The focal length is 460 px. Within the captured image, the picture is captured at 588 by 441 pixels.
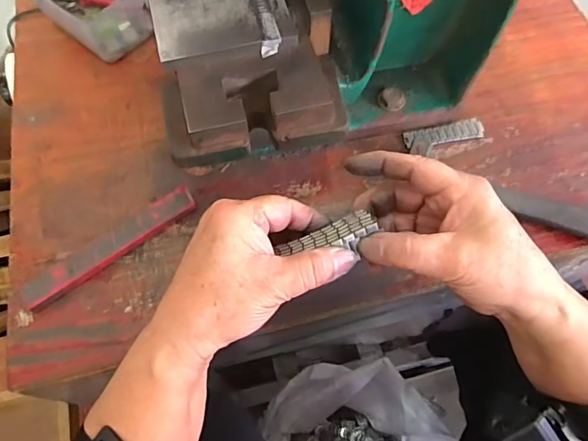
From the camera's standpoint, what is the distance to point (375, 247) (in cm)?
26.7

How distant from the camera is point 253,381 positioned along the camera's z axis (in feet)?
3.520

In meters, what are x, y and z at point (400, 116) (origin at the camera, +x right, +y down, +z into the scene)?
(0.097, -0.095, 0.420)

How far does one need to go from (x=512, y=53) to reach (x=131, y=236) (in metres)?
0.417

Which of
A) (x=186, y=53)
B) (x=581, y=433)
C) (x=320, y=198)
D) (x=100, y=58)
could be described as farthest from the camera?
(x=100, y=58)

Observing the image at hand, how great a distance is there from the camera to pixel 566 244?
386mm

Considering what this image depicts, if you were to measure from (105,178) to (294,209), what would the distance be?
0.728 ft

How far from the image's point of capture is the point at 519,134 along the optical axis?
0.431 meters

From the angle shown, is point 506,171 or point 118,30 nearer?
point 506,171

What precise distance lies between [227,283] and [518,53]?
1.353 ft

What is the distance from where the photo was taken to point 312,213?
0.281 m

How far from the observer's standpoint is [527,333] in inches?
10.62

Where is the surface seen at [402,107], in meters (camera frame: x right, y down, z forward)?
(0.099, -0.103, 0.421)

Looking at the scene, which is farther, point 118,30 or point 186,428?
point 118,30

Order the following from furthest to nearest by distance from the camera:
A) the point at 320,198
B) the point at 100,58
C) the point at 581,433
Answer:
the point at 100,58 > the point at 320,198 > the point at 581,433

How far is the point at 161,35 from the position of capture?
1.091 feet

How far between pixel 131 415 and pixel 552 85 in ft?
1.525

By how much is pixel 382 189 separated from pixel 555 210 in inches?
6.83

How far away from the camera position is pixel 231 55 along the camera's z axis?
334mm

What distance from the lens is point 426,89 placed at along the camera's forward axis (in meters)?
0.435

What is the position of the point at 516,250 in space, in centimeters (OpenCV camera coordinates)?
(12.0, 1.6, 24.9)

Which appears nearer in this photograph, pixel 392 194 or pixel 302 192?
pixel 392 194

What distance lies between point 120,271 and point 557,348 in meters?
0.315
